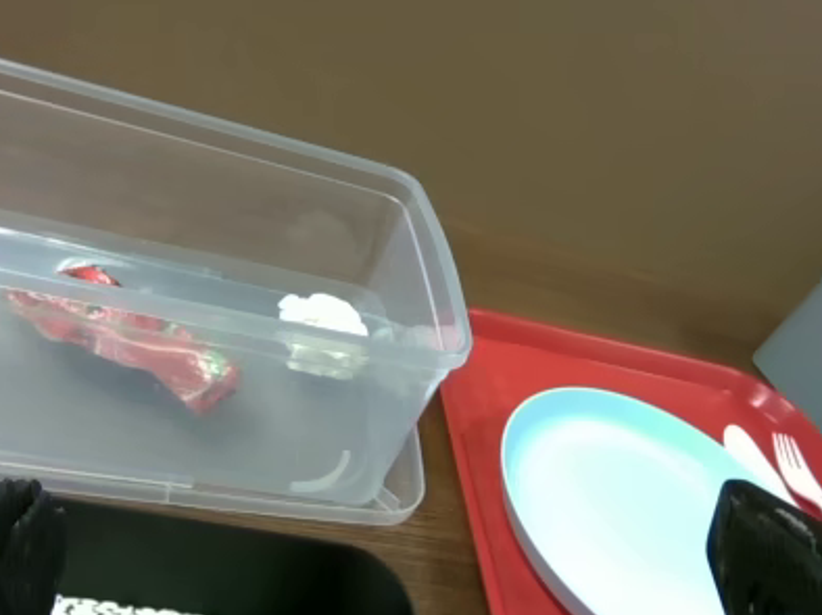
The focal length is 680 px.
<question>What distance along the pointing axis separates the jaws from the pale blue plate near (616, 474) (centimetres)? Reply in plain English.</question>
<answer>For the fingertips to be even with the pale blue plate near (616, 474), the arm must advance 22.9 cm.</answer>
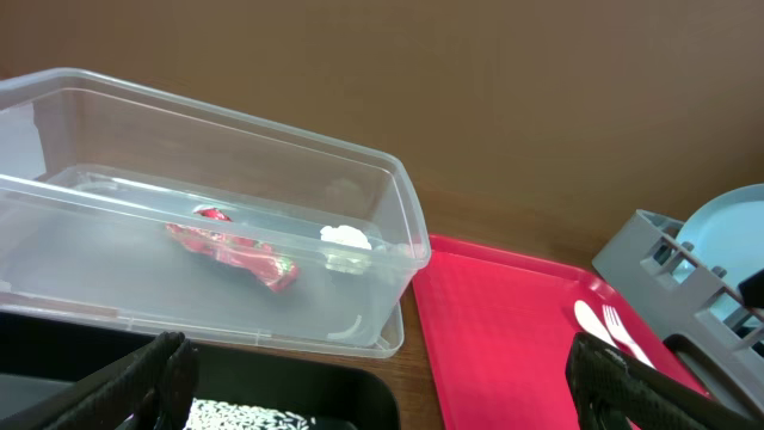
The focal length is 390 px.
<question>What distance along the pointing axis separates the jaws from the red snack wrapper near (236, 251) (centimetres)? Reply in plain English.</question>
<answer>For the fingertips to be even with the red snack wrapper near (236, 251), the arm must advance 13.0 cm.</answer>
